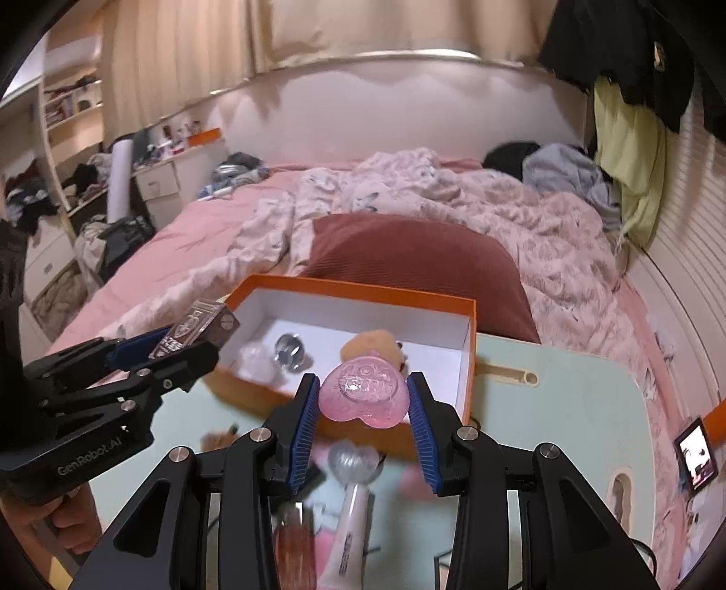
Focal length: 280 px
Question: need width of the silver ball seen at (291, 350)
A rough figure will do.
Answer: 31 millimeters

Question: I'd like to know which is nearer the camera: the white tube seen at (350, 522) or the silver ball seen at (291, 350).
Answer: the white tube

